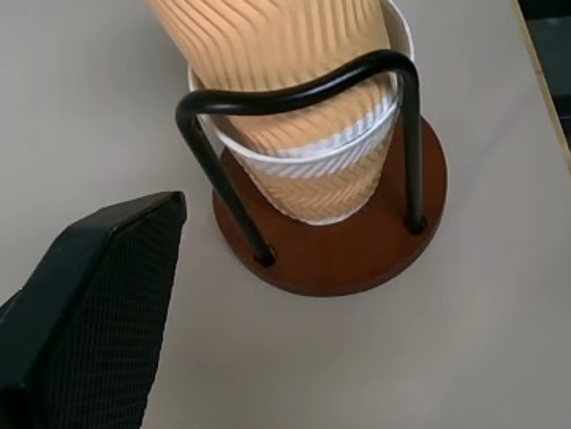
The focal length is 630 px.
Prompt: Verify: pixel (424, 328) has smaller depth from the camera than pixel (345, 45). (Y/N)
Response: N

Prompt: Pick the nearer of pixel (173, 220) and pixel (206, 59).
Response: Pixel (173, 220)

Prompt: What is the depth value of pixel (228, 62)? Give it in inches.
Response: 6 inches

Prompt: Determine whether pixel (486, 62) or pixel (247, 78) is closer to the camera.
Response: Pixel (247, 78)

